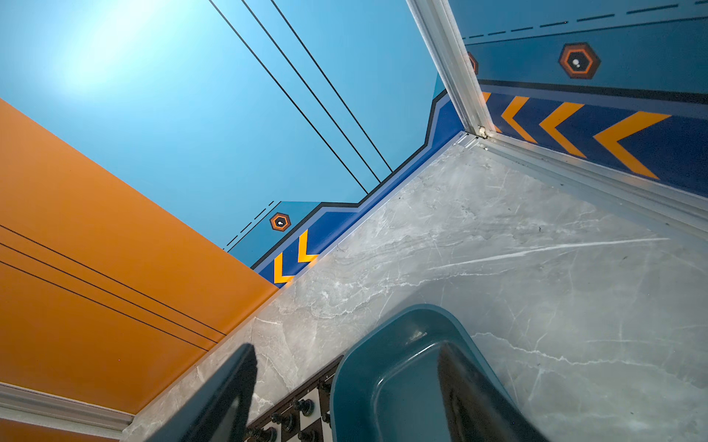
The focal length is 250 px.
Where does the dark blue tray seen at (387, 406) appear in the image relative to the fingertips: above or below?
below
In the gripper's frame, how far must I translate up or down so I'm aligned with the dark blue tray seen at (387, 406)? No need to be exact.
232 millimeters down
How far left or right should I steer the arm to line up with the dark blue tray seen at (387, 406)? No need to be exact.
51 millimeters right
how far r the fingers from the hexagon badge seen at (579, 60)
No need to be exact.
395 millimeters
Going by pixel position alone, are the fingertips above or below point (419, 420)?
above
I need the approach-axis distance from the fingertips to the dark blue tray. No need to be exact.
103 millimeters
